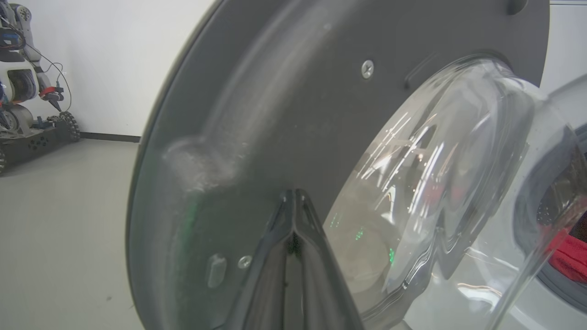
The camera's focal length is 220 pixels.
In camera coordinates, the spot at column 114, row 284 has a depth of fifty-six centimetres.
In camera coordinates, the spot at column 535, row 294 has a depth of thirty-eight centimetres.
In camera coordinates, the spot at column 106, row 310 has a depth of fifty-one centimetres.
